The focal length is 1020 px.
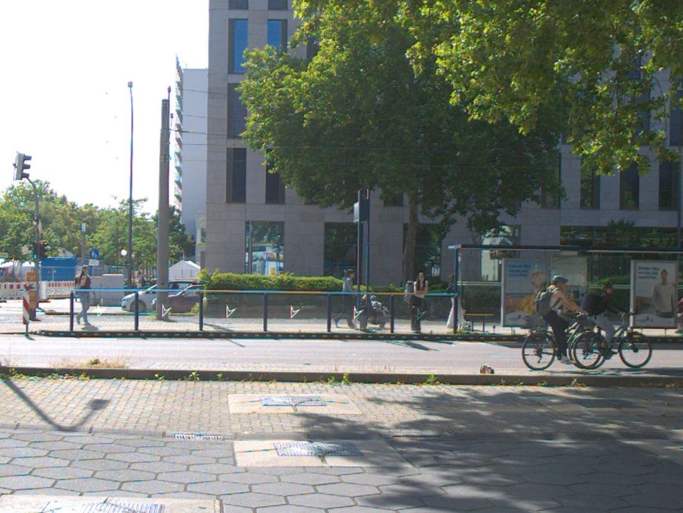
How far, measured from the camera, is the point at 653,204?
221ft

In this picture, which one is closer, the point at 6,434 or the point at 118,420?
the point at 6,434

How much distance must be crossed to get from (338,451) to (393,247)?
185 feet

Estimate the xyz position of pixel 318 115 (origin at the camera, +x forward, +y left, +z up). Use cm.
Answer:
(4824, 108, 630)

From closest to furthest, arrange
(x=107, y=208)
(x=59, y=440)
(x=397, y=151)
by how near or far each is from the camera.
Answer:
(x=59, y=440)
(x=397, y=151)
(x=107, y=208)

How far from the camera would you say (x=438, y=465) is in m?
8.97

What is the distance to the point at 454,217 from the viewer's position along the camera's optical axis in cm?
6621

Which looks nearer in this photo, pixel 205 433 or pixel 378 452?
pixel 378 452

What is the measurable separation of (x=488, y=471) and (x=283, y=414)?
3.58m

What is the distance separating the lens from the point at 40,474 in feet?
26.3

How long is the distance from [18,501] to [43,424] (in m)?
3.71

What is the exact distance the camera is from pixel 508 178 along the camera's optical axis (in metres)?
54.7

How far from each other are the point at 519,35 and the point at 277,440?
292 inches

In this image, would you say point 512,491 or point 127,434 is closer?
point 512,491

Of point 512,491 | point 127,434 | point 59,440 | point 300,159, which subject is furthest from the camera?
point 300,159

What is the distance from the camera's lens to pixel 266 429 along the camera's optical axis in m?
10.9

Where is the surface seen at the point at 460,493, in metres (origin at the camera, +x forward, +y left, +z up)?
(7.89, -0.90, -1.71)

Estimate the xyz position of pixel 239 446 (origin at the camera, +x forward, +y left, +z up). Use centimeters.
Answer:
(999, 100, -177)

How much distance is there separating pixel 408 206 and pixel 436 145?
10.8ft

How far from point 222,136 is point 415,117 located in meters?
18.8

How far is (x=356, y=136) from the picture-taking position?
56382mm

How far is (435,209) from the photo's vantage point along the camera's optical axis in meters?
55.7

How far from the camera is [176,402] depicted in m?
12.4
